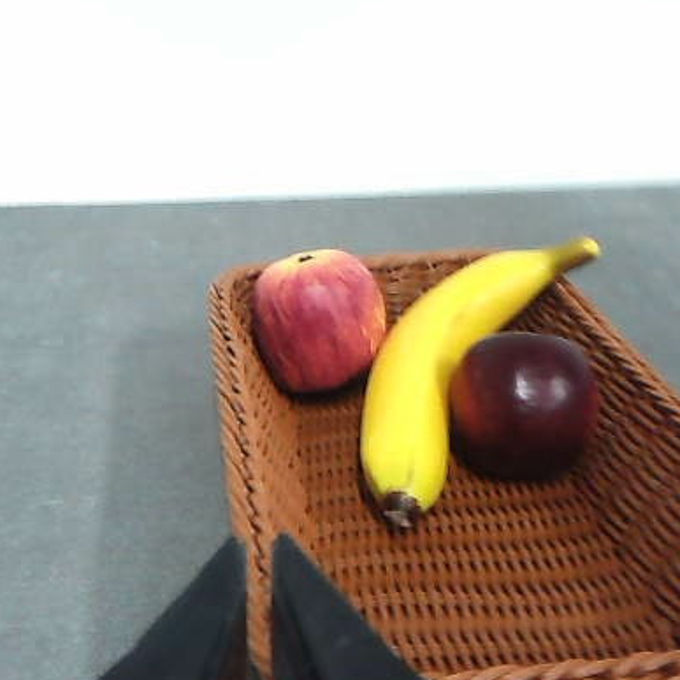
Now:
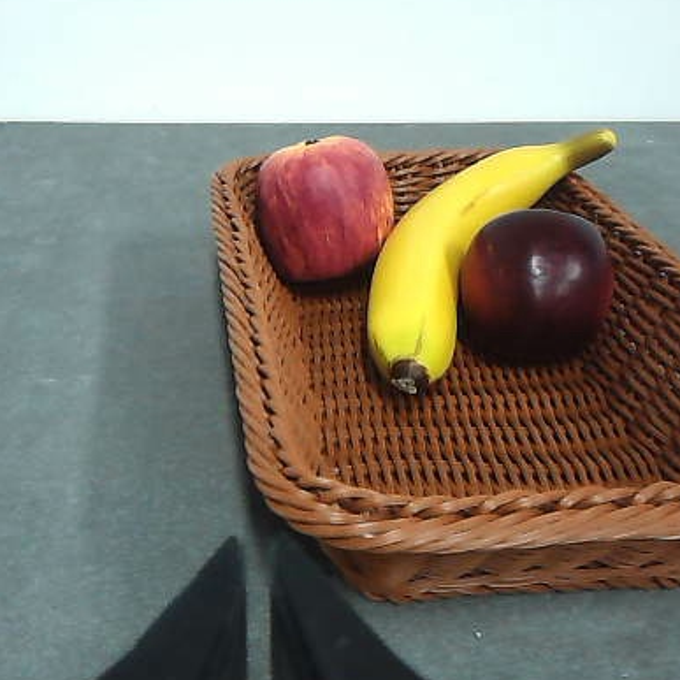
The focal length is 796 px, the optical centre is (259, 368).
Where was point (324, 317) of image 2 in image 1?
[320, 426]
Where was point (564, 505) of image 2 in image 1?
[549, 679]
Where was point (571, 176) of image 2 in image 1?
[558, 281]
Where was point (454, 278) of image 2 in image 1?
[444, 395]
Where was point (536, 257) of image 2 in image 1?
[521, 383]
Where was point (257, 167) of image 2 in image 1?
[254, 277]
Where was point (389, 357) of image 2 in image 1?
[381, 488]
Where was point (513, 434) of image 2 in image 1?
[505, 560]
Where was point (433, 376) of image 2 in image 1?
[424, 506]
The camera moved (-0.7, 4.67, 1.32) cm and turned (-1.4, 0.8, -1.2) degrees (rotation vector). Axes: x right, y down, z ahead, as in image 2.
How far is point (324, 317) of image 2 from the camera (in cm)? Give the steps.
In image 1: (320, 426)
Lens distortion: small
Corrected for the turn = (320, 426) rotated by (1.4, -0.8, 1.2) degrees = (308, 408)
Parallax in y = 408 - 317 = 91 px
Pixels from centre = 408 - 368 = 40 px
Depth = (focal length × move down - pixels from centre × move ahead) / parallax = (796 × 4.67 - 40 × 1.32) / 91 = (3717.32 - 52.8) / 91 = 3664.52 / 91 = 40.3 cm
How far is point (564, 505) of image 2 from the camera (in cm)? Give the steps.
In image 1: (549, 679)
Lens distortion: small
Corrected for the turn = (549, 679) rotated by (1.4, -0.8, 1.2) degrees = (528, 661)
Parallax in y = 661 - 505 = 156 px
Pixels from centre = 661 - 368 = 293 px
Depth = (focal length × move down - pixels from centre × move ahead) / parallax = (796 × 4.67 - 293 × 1.32) / 156 = (3717.32 - 386.76) / 156 = 3330.56 / 156 = 21.3 cm
